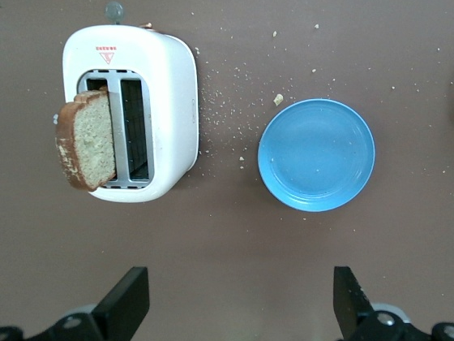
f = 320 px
Question: Operator question: is the toaster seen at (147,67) to the gripper's left in this view?
Answer: Yep

Question: Along the approach vector, what's the offset from the TCP to the blue plate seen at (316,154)?
Answer: About 388 mm

Question: In the robot's wrist image, does the tool tip move up or down to aim at the blue plate?
Answer: Up

Question: In camera terms, does the TCP go up or down to point at the toaster?
Answer: Up

Question: With 410 mm more along my pointing direction, would I still be short of the toaster?
Answer: Nope

Question: Estimate how far the blue plate sits to the left or right of the gripper tips.
Answer: Right: 104 mm

